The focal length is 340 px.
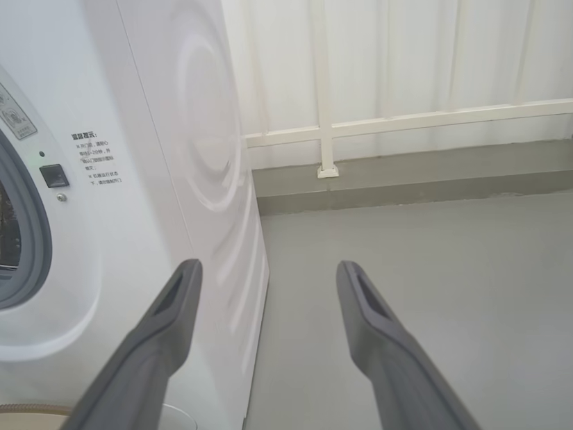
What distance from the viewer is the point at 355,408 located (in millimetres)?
551

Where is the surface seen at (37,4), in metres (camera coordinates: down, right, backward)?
(-0.148, -0.174, -0.231)

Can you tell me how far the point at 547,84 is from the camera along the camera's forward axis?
1132mm

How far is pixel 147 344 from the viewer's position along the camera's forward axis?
0.07 metres

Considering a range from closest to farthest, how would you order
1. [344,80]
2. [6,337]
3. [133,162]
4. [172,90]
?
[133,162] → [172,90] → [6,337] → [344,80]

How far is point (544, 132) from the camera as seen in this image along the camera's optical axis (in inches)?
51.32

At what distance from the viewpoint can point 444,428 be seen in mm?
61

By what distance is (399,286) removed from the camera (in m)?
0.81

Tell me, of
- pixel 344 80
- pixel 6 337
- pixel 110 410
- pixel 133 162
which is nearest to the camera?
pixel 110 410

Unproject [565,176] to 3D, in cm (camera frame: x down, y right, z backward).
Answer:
(-11.3, 83.8, -108.0)

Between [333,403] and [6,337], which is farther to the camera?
[333,403]

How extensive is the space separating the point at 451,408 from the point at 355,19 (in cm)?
124.2

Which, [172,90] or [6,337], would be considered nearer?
[172,90]

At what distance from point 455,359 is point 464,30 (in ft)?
3.10

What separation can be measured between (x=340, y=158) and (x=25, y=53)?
1212 mm

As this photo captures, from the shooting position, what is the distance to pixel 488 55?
1103mm

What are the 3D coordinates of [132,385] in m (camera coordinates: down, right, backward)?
(0.033, -0.030, -0.062)

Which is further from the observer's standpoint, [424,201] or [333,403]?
[424,201]

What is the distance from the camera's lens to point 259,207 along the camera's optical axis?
1201mm

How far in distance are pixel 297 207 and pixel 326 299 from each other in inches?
18.29

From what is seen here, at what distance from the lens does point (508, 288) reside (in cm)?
75.9

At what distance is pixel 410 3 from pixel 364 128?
0.37 meters

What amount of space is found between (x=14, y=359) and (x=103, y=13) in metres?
0.46
